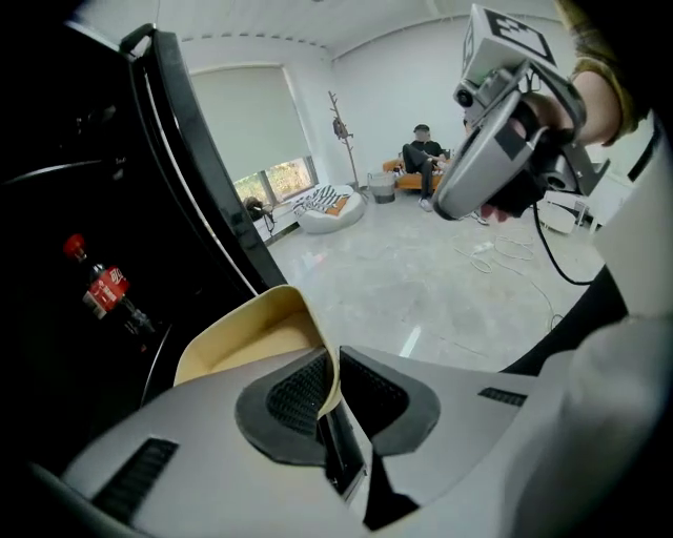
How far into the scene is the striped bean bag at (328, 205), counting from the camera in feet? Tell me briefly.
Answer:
Maybe 6.1 ft.
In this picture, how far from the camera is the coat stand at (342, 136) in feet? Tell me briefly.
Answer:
Depth: 6.2 ft.
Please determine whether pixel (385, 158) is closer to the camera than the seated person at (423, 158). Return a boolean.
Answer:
false
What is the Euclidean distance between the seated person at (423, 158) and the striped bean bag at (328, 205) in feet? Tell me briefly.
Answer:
About 4.4 ft, straight-line.
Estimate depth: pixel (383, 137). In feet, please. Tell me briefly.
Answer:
Estimated at 6.7 ft.
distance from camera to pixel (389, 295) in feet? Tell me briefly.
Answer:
Roughly 3.0 ft.
